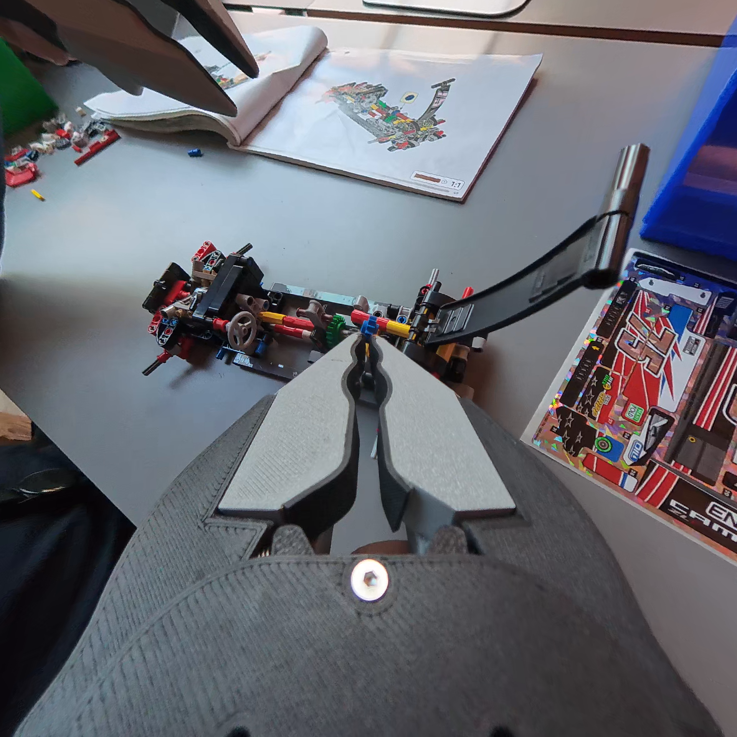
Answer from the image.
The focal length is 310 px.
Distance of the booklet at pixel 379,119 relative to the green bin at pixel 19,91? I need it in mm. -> 528mm
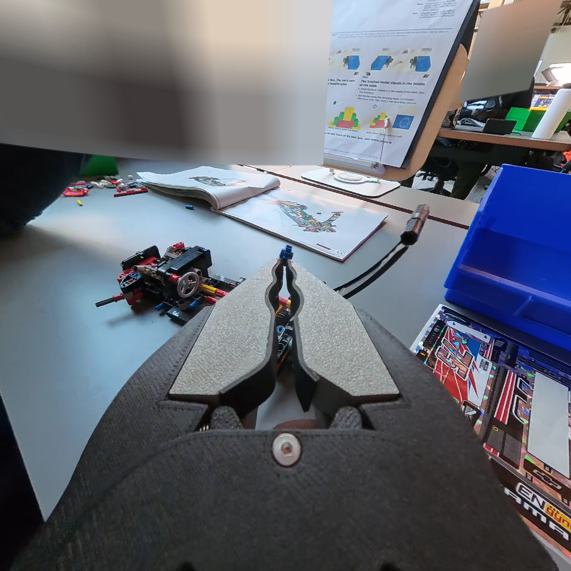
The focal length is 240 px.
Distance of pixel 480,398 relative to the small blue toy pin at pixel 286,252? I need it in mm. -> 189mm
